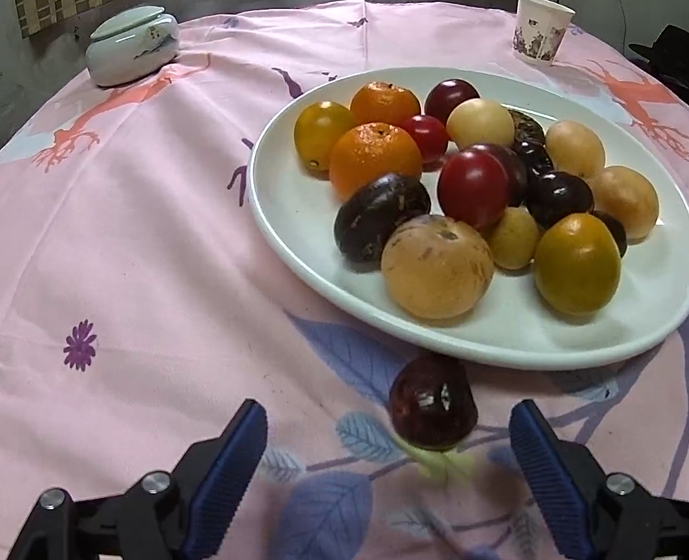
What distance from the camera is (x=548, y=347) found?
0.465ft

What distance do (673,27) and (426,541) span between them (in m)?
1.428

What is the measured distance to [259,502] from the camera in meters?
0.119

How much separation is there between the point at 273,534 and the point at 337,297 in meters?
0.084

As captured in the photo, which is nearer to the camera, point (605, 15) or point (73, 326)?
point (73, 326)

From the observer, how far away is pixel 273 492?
12.1 centimetres

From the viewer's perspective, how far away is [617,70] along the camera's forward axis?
0.374m

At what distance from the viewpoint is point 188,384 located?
15.0 cm

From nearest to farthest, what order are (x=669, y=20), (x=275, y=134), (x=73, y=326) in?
(x=73, y=326) < (x=275, y=134) < (x=669, y=20)

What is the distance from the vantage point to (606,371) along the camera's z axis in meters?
0.141

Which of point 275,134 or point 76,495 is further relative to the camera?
point 275,134

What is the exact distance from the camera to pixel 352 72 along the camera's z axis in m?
0.347

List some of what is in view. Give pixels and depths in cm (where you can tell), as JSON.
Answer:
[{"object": "dark plum", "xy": [433, 403], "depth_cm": 11.8}, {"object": "lidded ceramic jar", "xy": [130, 46], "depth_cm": 37.9}, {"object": "white oval plate", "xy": [285, 226]}, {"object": "paper cup", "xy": [539, 29], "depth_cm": 34.6}]

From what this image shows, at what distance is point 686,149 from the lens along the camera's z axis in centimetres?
26.3

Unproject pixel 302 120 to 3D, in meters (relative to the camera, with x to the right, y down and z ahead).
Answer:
(-0.025, -0.089, 0.207)

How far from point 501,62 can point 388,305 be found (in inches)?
14.96

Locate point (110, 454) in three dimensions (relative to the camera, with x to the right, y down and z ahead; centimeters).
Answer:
(-9.7, 6.8, 12.8)

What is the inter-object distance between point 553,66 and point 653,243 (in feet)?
1.039
